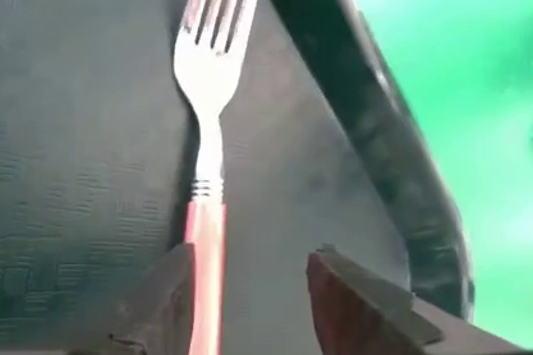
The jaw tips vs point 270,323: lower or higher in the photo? In the photo, the jaw tips appear higher than point 270,323.
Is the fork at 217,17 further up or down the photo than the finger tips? In the photo, the fork at 217,17 appears further up.
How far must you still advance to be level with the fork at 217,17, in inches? The fork at 217,17: 2.8 in.
